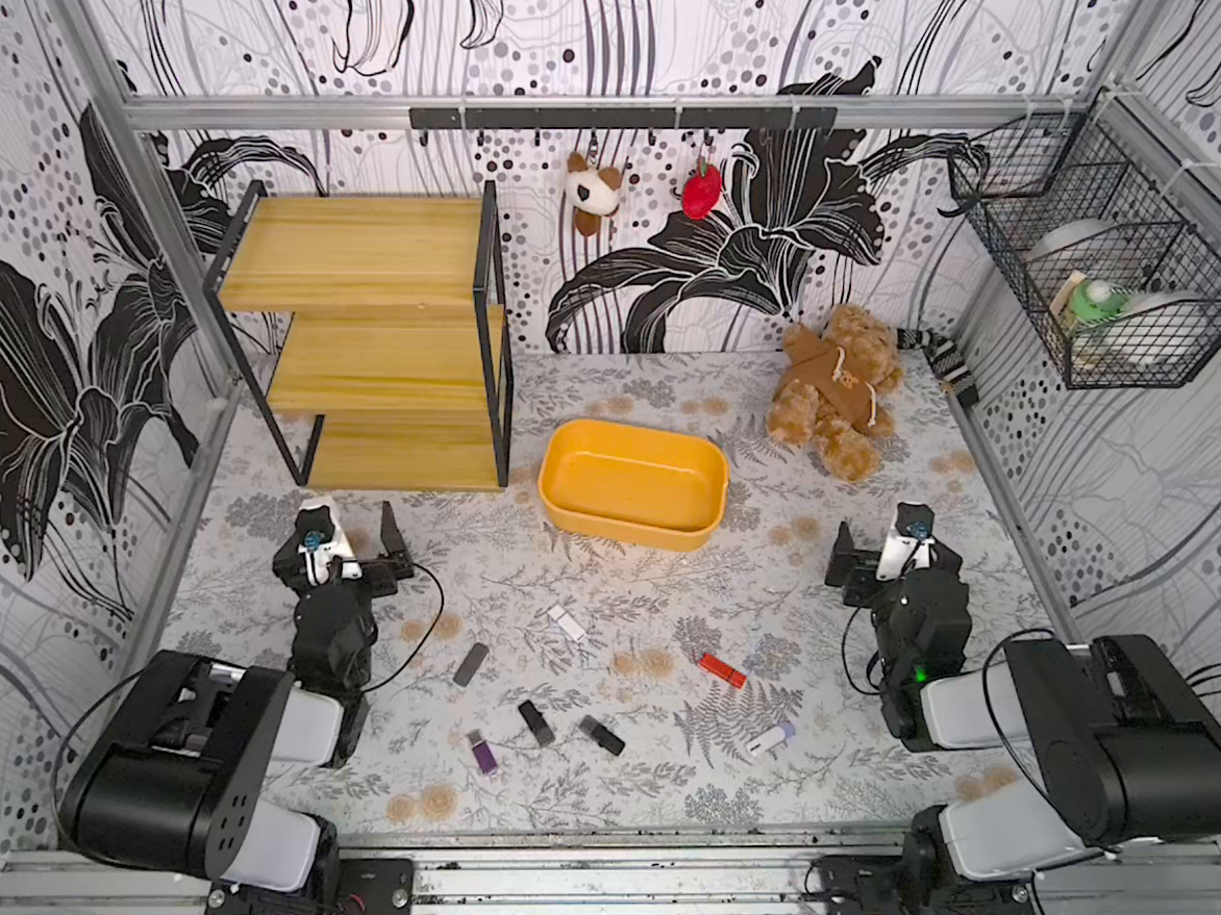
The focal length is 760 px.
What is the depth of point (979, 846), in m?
0.612
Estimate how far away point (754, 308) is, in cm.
120.4
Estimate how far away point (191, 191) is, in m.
1.032
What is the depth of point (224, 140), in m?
0.978
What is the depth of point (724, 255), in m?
1.136
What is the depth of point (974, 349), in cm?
123.0
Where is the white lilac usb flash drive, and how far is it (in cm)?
(774, 737), 85.1 cm
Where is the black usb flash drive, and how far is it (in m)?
(528, 711), 0.874 m
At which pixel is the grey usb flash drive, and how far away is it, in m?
(474, 660), 0.922 m
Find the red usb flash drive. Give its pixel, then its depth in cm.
(717, 665), 90.3 cm
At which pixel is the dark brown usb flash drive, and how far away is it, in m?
(589, 725), 0.863 m
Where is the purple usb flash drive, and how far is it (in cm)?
(483, 751), 84.7 cm
